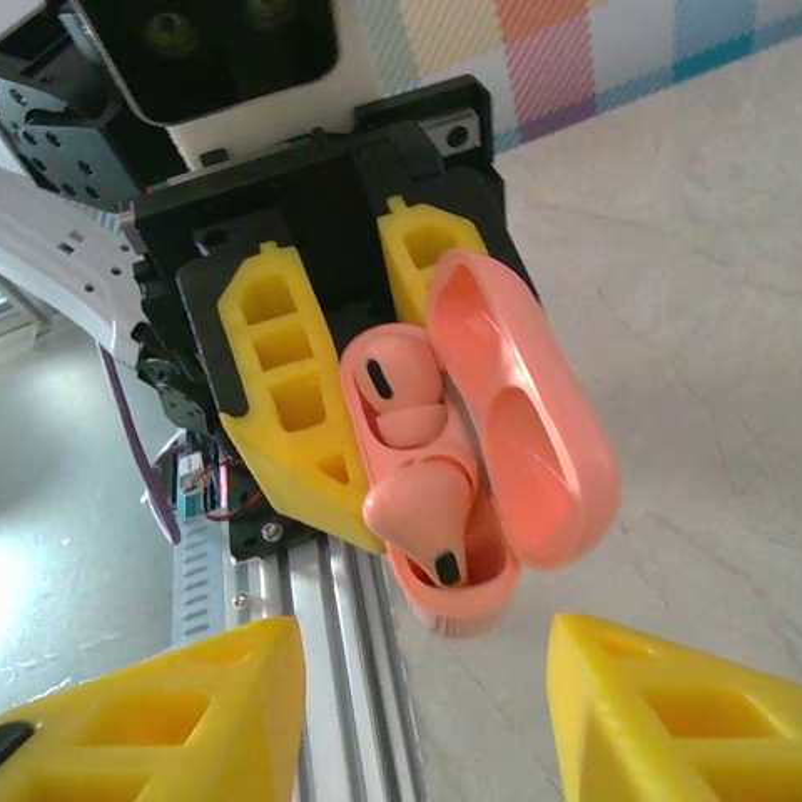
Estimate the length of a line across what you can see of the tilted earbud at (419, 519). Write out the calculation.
True size ≈ 1.7 cm
Edges: (364, 512), (466, 525)
Size in pixels = √((466 - 364)² + (525 - 512)²) = 103 px
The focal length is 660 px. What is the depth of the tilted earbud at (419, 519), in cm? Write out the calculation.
Distance from the camera = focal length · true size / size in pixels = 660 · 1.7 / 103 = 10.9 cm
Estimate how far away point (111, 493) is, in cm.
53.6
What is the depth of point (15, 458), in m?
0.598
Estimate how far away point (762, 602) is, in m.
0.346
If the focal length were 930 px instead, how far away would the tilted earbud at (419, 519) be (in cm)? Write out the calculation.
Distance from the camera = focal length · true size / size in pixels = 930 · 1.7 / 103 = 15.3 cm
